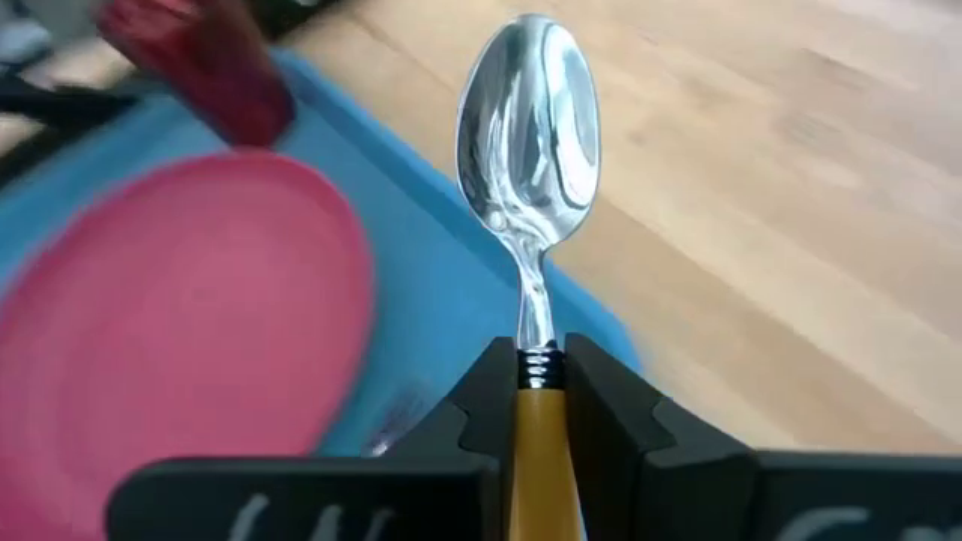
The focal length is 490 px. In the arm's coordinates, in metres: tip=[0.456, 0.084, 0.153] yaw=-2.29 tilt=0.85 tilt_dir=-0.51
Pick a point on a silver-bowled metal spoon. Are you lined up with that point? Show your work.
Silver-bowled metal spoon: pixel (529, 136)
Where the gripper would land if lowered vertically: (575, 443)
Offset right in the image ≈ 0.004 m
Offset up in the image ≈ 0.047 m
Image right, in the arm's axes = (cos(yaw), sin(yaw)) = (cos(-2.29), sin(-2.29)) = (-0.659, -0.752)
Image up, in the arm's axes = (-sin(yaw), cos(yaw)) = (0.752, -0.659)
Move = offset right × image right + offset up × image up = 0.004 × (-0.659, -0.752) + 0.047 × (0.752, -0.659) = (0.033, -0.034) m
New position = tip + move = (0.456, 0.084) + (0.033, -0.034) = (0.489, 0.050) m
Length of the move = √(0.033² + (-0.034)²) = 0.047 m
Lined up (within 0.02 m)? 0.047 ≥ 0.02, so no
